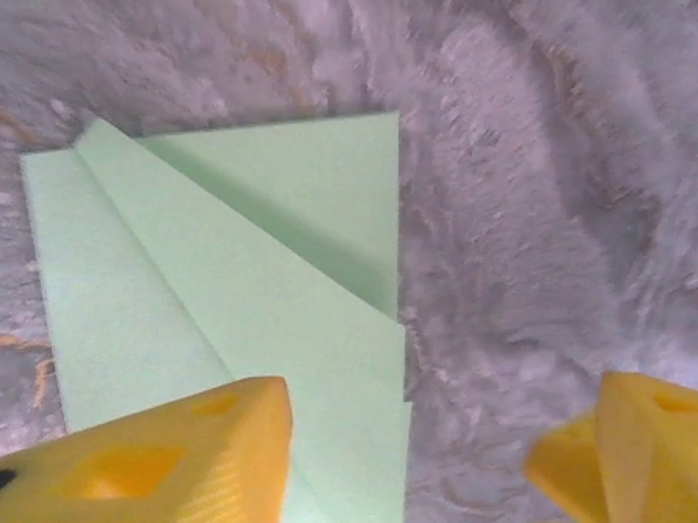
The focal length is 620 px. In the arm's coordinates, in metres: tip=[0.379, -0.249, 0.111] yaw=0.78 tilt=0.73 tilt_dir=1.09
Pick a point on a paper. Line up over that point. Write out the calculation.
Paper: pixel (174, 297)
Spot straight below the gripper: (214, 246)
Gap right in the image ≈ -0.011 m
Gap up in the image ≈ -0.011 m
Image right, in the arm's axes = (cos(yaw), sin(yaw)) = (cos(0.78), sin(0.78)) = (0.711, 0.703)
Image up, in the arm's axes = (-sin(yaw), cos(yaw)) = (-0.703, 0.711)
Move = gap right * image right + gap up * image up = -0.011 * (0.711, 0.703) + (-0.011) * (-0.703, 0.711) = (0.000, -0.016) m
Target = tip + move = (0.379, -0.249) + (0.000, -0.016) = (0.379, -0.265) m
Distance to move = sqrt(0.000^2 + (-0.016)^2) = 0.016 m
Lined up before the move (within 0.02 m)? 0.016 < 0.02, so yes
